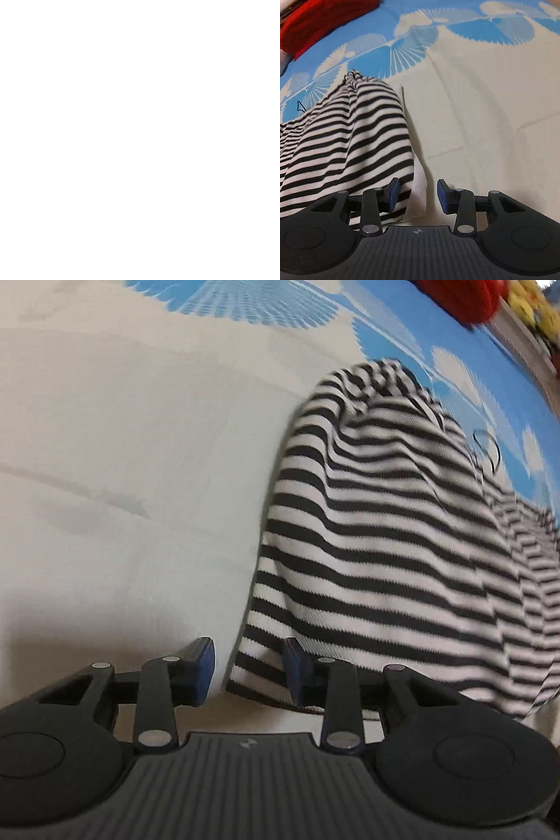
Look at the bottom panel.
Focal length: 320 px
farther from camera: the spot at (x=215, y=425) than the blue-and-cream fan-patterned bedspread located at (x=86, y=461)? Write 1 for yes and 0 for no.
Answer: 1
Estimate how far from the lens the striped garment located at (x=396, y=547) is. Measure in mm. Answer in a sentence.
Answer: From where the picture was taken, the striped garment located at (x=396, y=547) is about 177 mm away.
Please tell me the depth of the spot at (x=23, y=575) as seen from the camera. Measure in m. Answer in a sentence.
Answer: The distance between the lens and the spot at (x=23, y=575) is 0.133 m.
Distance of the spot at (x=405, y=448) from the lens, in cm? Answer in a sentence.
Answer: From the lens, the spot at (x=405, y=448) is about 19.9 cm away.
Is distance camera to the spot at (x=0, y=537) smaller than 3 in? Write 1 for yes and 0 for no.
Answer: 0
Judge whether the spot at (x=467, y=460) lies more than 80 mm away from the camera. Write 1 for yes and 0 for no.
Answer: 1
